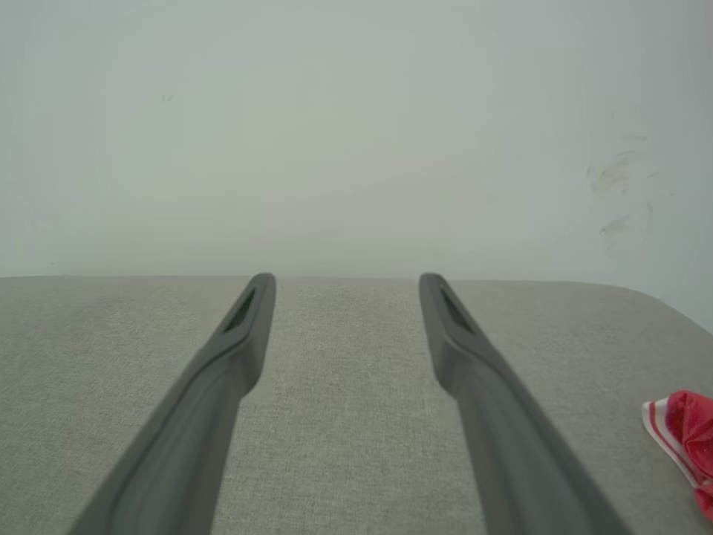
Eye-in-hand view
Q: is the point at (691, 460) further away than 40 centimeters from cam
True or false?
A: False
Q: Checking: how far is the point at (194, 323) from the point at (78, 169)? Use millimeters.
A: 516 millimeters
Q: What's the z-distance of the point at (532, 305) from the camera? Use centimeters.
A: 42.0 centimeters
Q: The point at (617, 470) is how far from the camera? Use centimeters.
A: 23.1 centimeters
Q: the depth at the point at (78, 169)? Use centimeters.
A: 66.4 centimeters
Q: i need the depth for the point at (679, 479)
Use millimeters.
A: 225 millimeters
